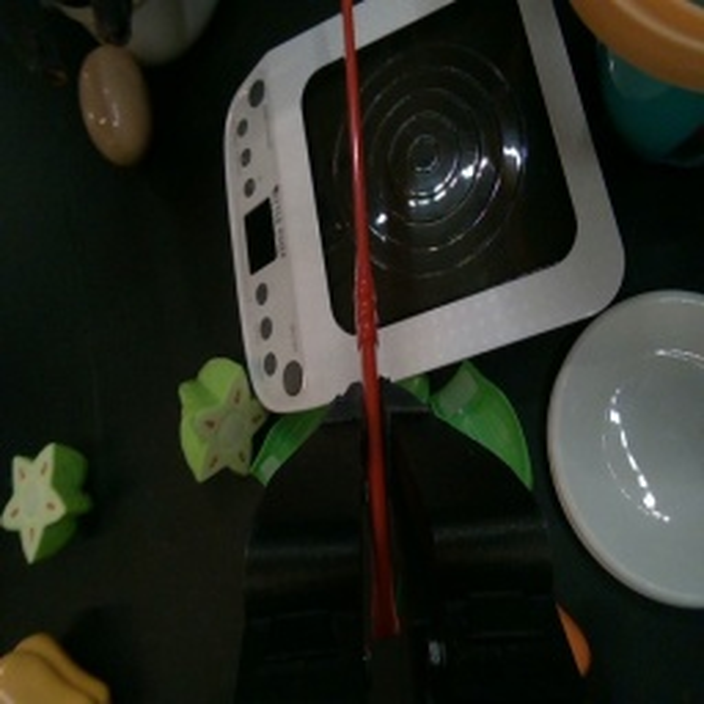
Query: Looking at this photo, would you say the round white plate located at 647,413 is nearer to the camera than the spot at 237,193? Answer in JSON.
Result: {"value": true}
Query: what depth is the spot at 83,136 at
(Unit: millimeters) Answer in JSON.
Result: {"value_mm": 297}
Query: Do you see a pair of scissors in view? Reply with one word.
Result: No
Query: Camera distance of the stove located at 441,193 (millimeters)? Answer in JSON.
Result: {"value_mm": 193}
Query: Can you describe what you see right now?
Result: I see my black gripper holding something thin and red over a dark surface with a toy cooktop, a pale round dish, star-shaped green pieces and other toy food around it.
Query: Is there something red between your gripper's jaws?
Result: Yes, a thin red object.
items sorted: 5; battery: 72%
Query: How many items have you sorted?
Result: I have sorted 5 items.
